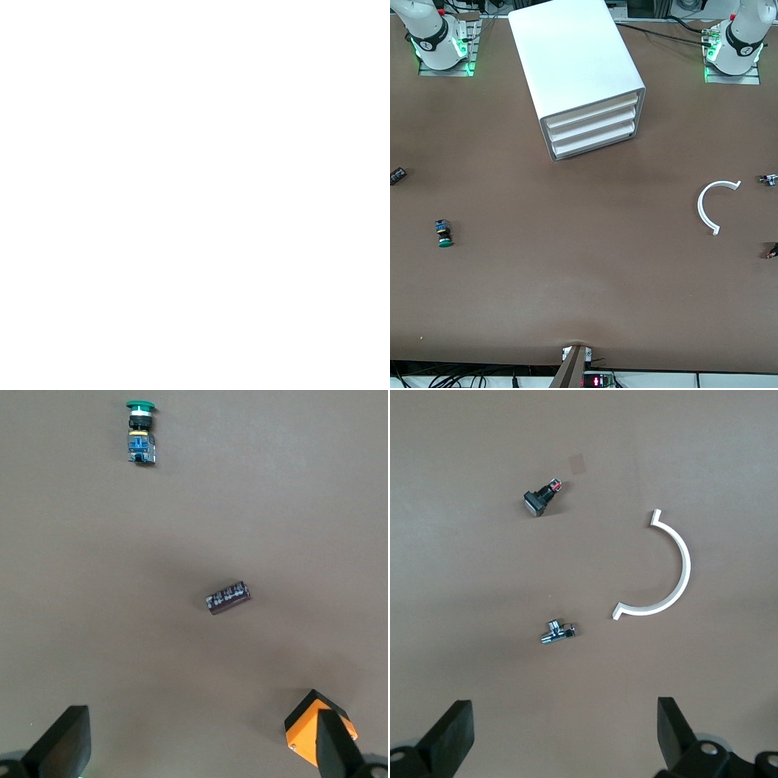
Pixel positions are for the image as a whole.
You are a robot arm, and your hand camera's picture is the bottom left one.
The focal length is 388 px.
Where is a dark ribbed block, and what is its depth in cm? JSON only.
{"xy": [229, 597], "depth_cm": 56.1}
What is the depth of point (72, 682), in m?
0.62
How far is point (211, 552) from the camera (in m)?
0.57
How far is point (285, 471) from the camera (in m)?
0.55
